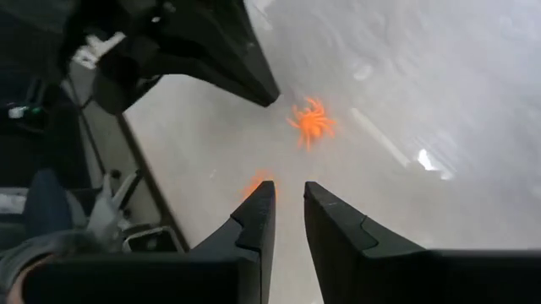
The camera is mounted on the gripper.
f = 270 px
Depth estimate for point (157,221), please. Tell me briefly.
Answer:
0.280 m, roughly.
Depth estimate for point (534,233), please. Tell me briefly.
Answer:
0.116 m, roughly.
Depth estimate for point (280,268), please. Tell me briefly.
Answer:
0.196 m, roughly.
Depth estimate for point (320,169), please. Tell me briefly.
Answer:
0.177 m, roughly.
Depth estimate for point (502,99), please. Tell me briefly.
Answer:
0.123 m, roughly.
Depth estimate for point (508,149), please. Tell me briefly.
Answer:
0.121 m, roughly.
